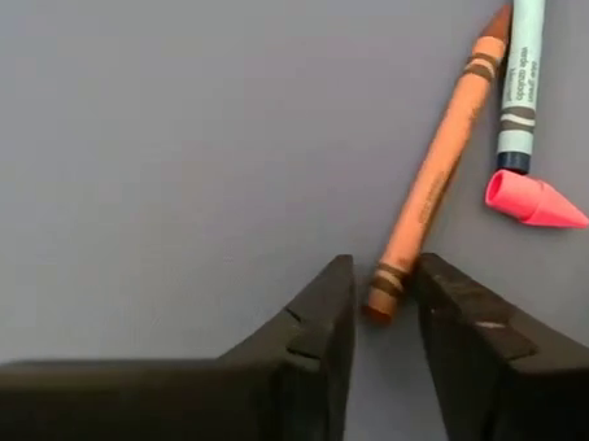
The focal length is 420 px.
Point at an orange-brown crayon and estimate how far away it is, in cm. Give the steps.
Location: (436, 169)
Endpoints: (372, 318), (508, 5)
Size in the image = √((508 - 372)² + (318 - 5)²) = 341 px
Real size ≈ 9.3 cm
Depth = focal length × real size / size in the image = 420 × 9.3 / 341 = 11.5 cm
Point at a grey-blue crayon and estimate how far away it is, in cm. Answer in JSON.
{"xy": [523, 70], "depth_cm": 10.9}
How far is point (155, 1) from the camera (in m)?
0.12
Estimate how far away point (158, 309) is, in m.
0.11
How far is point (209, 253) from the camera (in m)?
0.11
